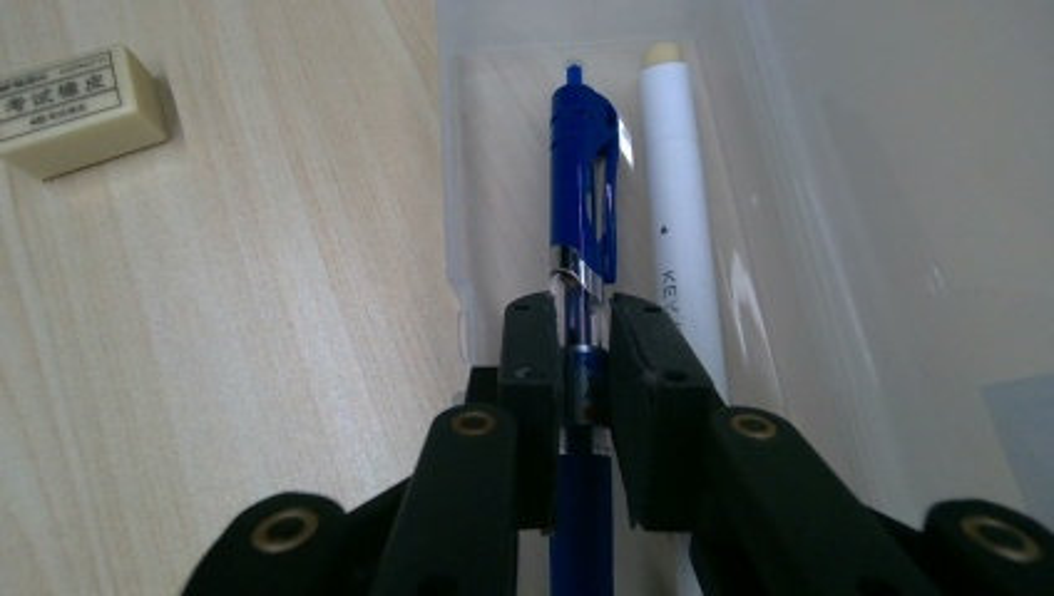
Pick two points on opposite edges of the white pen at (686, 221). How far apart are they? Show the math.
Real size ≈ 1.2 cm
Edge pixels: (653, 225), (707, 219)
Size in pixels = √((707 − 653)² + (225 − 219)²) = 54 px
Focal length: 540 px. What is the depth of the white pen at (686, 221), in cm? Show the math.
Depth = focal length × real size / size in pixels = 540 × 1.2 / 54 = 12.0 cm
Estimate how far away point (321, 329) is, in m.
0.122
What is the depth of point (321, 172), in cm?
13.4
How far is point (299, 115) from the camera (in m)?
0.139
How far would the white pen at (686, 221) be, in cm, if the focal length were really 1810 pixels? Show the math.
Depth = focal length × real size / size in pixels = 1810 × 1.2 / 54 = 40.2 cm
